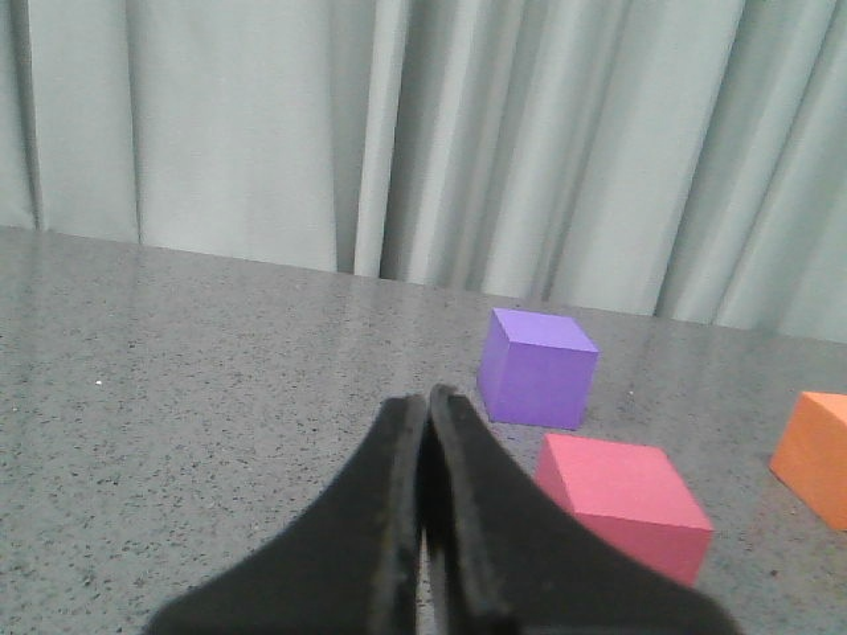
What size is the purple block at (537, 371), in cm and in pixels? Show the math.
Actual span: about 7.9 cm
Edge pixels: (530, 424), (545, 315)
Apparent span = sqrt((545 - 530)^2 + (424 - 315)^2) = 110 px
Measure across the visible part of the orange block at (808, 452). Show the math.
Actual span: about 6.8 cm
Edge pixels: (808, 393), (808, 504)
Apparent span = 504 - 393 = 111 px
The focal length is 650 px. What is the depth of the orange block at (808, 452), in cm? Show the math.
Depth = focal length * actual span / apparent span = 650 * 6.8 / 111 = 39.8 cm
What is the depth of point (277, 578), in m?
0.06
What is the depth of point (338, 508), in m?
0.08
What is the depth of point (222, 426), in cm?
37.9
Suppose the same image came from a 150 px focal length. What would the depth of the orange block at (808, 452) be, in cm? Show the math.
Depth = focal length * actual span / apparent span = 150 * 6.8 / 111 = 9.2 cm
